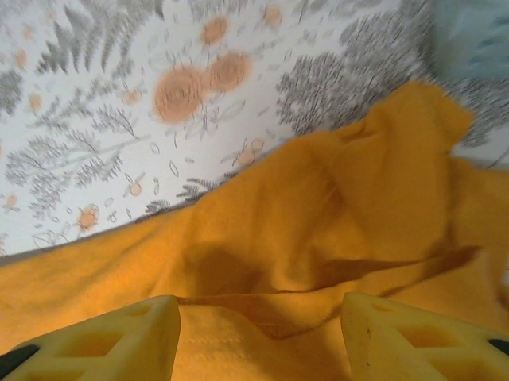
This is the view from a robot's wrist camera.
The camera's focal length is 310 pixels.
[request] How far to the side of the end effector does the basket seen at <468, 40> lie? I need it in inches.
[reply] Right by 3.6 in
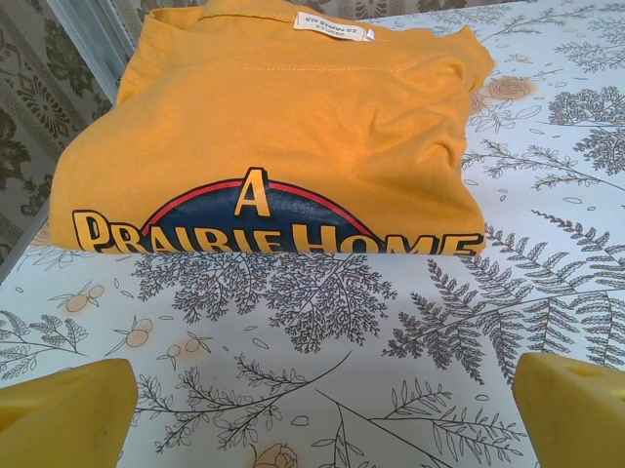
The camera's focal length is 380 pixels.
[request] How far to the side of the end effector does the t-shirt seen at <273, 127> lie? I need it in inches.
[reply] Left by 0.9 in
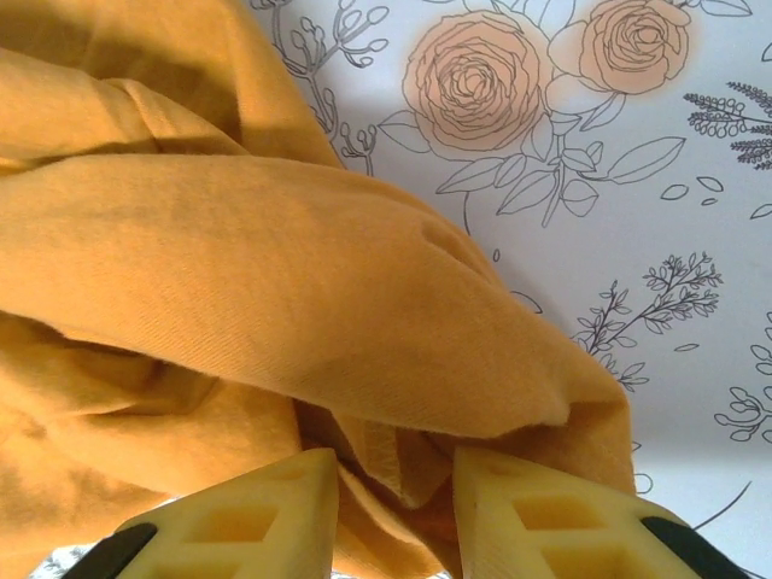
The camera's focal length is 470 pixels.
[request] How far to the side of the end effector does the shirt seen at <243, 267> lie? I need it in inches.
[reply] Left by 1.1 in
